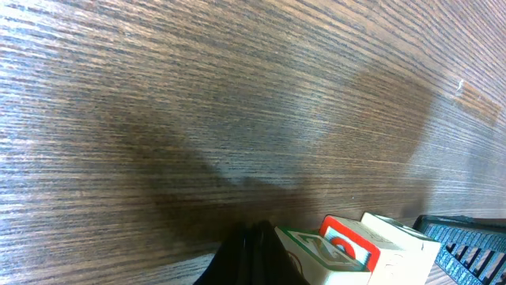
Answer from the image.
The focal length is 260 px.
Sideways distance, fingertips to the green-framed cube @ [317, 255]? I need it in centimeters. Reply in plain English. To line the gripper up with the green-framed cube @ [317, 255], it needs to move 2.4 cm to the right.
